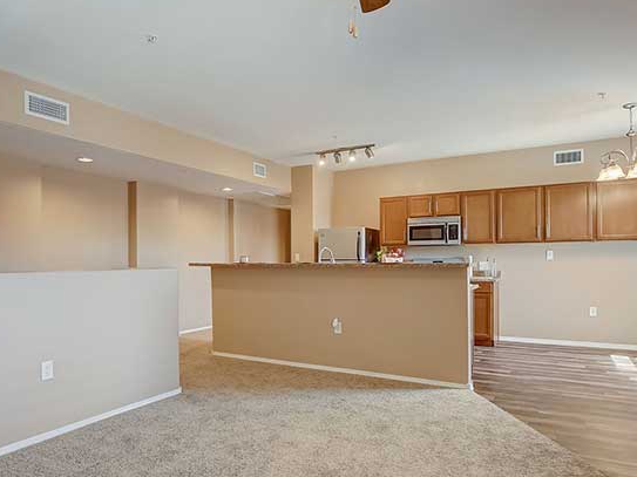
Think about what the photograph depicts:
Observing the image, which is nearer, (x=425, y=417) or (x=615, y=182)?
(x=425, y=417)

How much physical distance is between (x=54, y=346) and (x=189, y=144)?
3.13 metres

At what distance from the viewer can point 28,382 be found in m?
2.70

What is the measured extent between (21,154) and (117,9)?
292 centimetres

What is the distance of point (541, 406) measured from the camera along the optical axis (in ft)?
11.8

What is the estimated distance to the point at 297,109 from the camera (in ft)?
15.3

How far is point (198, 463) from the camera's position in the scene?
2.43 meters

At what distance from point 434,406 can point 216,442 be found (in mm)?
1755

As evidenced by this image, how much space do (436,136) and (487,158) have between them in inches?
53.9

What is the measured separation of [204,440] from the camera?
2763 mm

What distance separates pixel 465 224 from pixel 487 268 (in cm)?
74

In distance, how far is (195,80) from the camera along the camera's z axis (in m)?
3.84

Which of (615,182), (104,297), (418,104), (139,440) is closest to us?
(139,440)

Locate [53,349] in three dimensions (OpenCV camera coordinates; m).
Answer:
(-1.79, 0.75, 2.87)

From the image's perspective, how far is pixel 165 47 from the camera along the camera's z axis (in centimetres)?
325

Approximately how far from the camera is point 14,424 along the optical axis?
102 inches

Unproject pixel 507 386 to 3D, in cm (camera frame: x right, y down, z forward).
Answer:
(172, 137, 417)

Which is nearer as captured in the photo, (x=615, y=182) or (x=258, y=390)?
(x=258, y=390)

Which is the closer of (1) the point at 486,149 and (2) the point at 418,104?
(2) the point at 418,104

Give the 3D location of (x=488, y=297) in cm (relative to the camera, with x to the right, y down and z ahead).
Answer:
(225, 80, 610)

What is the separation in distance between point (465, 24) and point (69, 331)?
133 inches

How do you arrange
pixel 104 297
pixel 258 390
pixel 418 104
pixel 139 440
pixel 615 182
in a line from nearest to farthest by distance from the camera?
pixel 139 440
pixel 104 297
pixel 258 390
pixel 418 104
pixel 615 182

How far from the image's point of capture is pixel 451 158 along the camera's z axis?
6958mm
